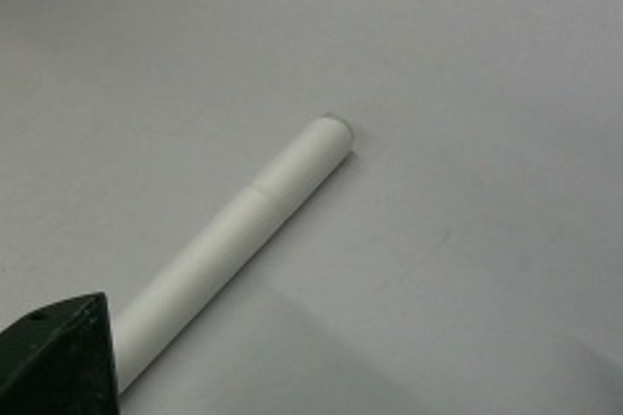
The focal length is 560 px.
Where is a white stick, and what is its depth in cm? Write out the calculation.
Location: (232, 239)
Opposite edges: (203, 228), (242, 268)
Size in pixels = √((242 − 203)² + (268 − 228)²) = 56 px
Real size ≈ 1.4 cm
Depth = focal length × real size / size in pixels = 560 × 1.4 / 56 = 14.0 cm
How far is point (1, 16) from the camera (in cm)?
20.6
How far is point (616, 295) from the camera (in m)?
0.117
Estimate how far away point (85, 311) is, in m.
0.077
